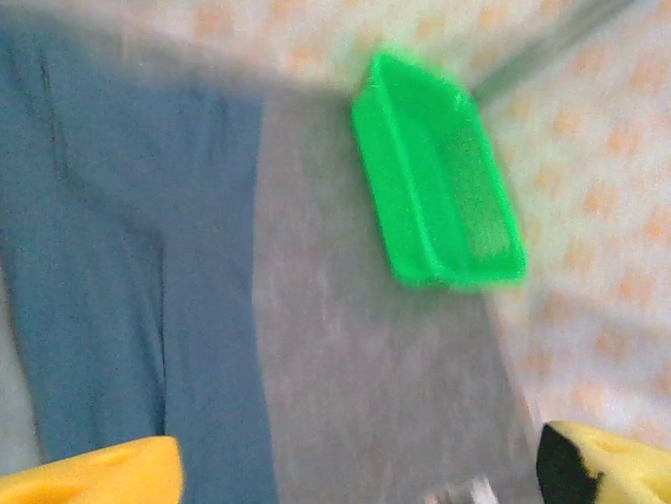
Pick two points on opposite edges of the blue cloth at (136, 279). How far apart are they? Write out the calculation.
Actual size ≈ 21.4 cm
Edges: (8, 286), (251, 273)
Apparent size = √((251 - 8)² + (286 - 273)²) = 243 px
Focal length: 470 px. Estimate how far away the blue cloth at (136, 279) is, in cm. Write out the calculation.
Distance = focal length × actual size / apparent size = 470 × 21.4 / 243 = 41.4 cm
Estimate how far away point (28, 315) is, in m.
0.36
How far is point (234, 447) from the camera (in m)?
0.43
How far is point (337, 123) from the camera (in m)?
0.69
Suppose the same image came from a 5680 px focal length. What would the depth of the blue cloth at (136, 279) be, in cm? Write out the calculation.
Distance = focal length × actual size / apparent size = 5680 × 21.4 / 243 = 500.2 cm
